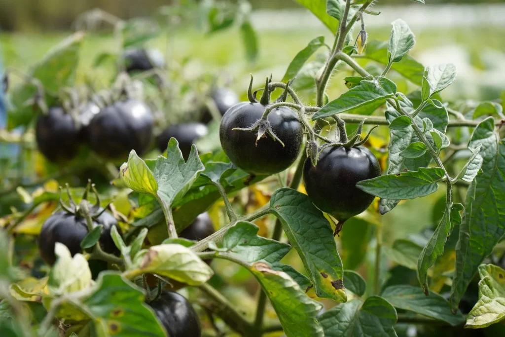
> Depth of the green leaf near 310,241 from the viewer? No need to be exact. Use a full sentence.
The distance from the camera to the green leaf near 310,241 is 44 cm.
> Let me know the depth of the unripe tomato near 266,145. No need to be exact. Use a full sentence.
The camera sees the unripe tomato near 266,145 at a depth of 44 cm.
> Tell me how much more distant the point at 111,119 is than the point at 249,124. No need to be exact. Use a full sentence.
Along the viewing axis, the point at 111,119 lies beyond the point at 249,124 by 20 cm.
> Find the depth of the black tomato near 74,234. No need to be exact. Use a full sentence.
In this image, the depth of the black tomato near 74,234 is roughly 49 cm.
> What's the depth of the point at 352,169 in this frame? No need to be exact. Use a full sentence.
Along the camera's viewing axis, the point at 352,169 is 43 cm out.
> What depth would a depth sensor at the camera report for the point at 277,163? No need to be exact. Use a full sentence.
In this image, the depth of the point at 277,163 is roughly 45 cm.
